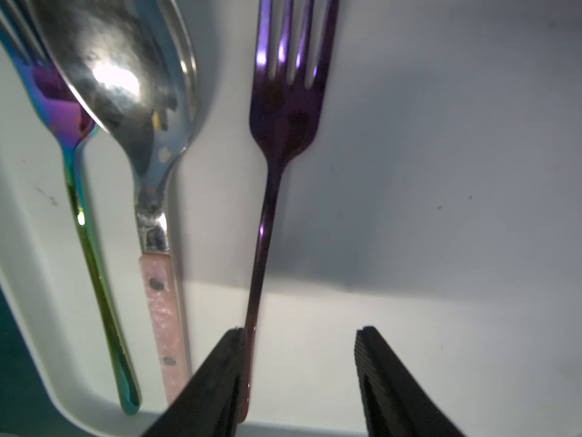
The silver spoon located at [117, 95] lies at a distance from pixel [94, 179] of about 4 cm.
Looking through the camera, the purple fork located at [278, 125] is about 9 cm away.
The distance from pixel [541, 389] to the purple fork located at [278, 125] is 19 cm.
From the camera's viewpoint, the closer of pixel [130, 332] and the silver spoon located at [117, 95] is the silver spoon located at [117, 95].
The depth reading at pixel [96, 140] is 9 cm.
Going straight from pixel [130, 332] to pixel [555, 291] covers 21 cm.
